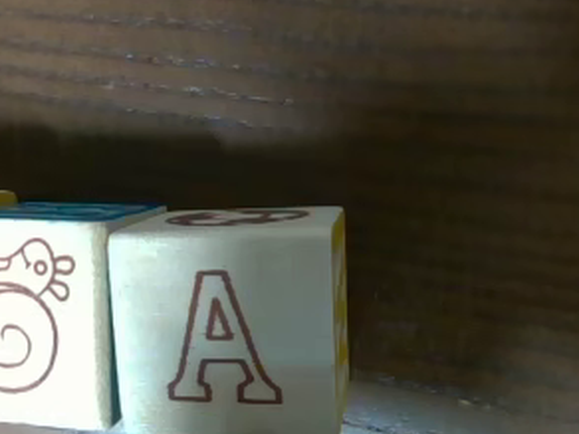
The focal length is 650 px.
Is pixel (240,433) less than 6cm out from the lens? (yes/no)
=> no
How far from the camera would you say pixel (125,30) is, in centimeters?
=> approx. 11.2cm
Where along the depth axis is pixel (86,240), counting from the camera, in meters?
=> approx. 0.085m
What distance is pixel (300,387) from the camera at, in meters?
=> approx. 0.083m
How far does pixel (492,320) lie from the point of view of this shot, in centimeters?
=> approx. 10.8cm
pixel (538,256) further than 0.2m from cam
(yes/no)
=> no
